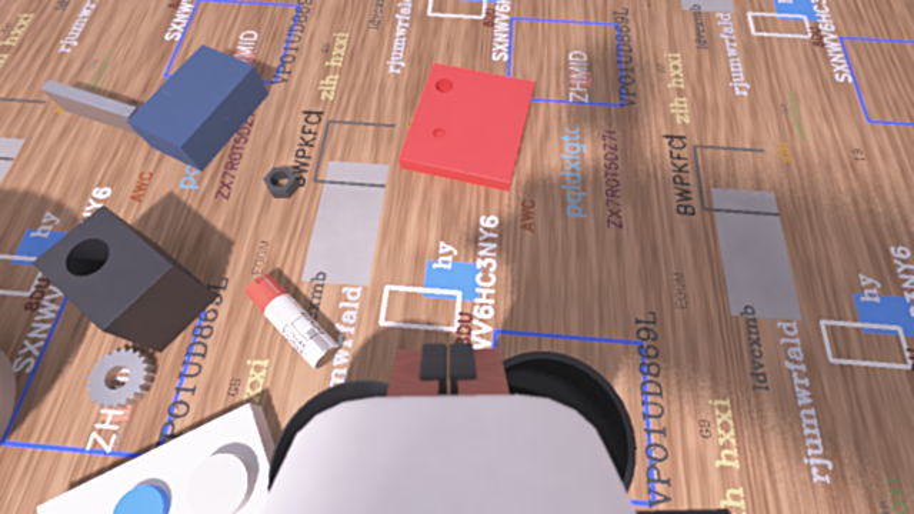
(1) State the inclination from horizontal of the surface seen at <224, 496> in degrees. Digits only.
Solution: 0
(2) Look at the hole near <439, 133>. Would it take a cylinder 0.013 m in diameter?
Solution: No
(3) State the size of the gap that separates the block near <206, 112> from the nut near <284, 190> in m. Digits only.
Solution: 0.050
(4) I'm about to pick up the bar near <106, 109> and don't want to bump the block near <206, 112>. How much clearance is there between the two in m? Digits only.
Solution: 0.008
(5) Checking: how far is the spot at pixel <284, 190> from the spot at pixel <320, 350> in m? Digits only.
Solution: 0.117
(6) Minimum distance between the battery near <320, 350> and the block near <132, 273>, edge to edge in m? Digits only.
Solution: 0.022
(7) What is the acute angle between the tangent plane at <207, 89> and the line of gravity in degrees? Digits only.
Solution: 90
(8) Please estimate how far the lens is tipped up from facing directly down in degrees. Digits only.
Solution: 24
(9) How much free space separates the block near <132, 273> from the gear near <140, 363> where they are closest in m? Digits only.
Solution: 0.006
